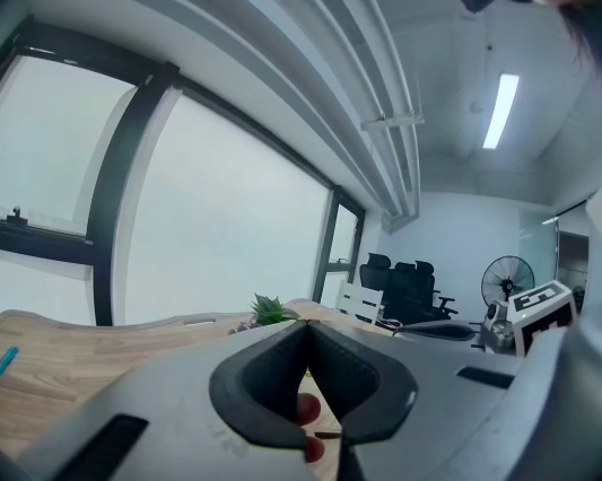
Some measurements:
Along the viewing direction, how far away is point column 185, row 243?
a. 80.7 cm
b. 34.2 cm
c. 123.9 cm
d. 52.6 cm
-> a
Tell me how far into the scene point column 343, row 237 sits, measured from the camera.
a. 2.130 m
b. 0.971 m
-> a
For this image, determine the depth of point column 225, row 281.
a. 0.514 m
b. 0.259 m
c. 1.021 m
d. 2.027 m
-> c
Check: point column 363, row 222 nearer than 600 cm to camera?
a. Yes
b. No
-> a
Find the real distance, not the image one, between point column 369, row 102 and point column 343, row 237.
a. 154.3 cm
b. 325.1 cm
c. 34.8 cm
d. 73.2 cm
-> a
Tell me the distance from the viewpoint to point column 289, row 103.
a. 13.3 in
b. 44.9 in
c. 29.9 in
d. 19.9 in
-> c
